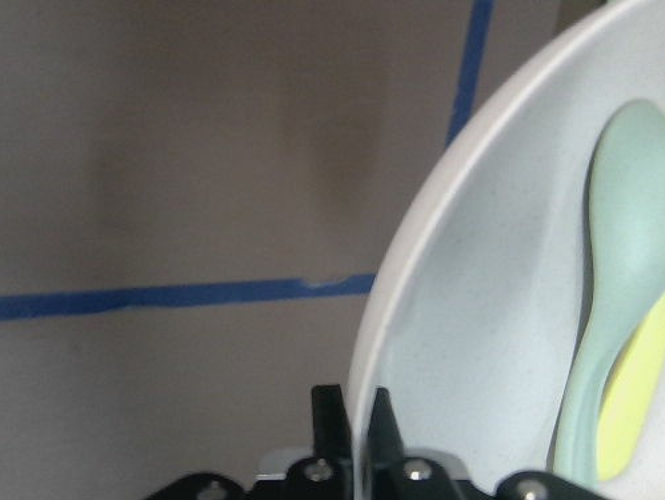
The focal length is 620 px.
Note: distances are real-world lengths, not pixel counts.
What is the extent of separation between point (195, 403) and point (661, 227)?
19.3cm

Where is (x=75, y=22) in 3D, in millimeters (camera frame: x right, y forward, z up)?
(-84, 203, 75)

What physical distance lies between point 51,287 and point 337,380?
5.32 inches

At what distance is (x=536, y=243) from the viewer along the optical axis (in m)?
0.172

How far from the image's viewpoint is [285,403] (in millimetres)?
289

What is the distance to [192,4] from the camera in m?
0.216

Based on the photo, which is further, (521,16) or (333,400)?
(521,16)

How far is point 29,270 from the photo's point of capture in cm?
22.5

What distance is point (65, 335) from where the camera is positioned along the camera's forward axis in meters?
0.239

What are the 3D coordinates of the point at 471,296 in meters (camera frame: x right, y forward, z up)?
(0.037, 0.169, -0.013)

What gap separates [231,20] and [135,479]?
0.198m

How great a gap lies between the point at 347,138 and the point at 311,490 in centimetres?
17.2

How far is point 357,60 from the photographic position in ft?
0.801

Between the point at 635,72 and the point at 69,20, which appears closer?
the point at 635,72

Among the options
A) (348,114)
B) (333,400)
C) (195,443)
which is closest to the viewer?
(333,400)

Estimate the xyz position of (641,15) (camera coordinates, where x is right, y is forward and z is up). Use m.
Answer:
(0.069, 0.145, 0.053)

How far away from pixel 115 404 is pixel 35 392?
0.032m

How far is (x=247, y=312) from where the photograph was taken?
265mm

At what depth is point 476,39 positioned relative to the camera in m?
0.260

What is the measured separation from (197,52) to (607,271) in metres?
0.152

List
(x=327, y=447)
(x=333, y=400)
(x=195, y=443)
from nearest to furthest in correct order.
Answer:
(x=327, y=447)
(x=333, y=400)
(x=195, y=443)

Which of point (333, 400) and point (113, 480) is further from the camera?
point (113, 480)

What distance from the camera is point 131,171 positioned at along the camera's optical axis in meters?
0.227
